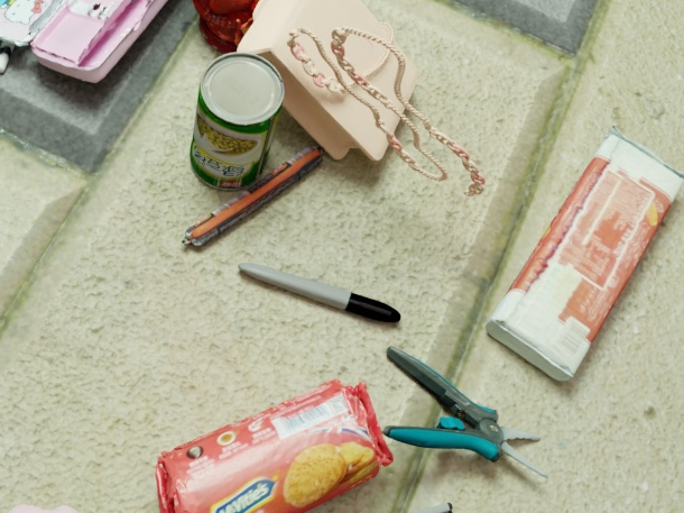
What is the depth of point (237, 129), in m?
0.81
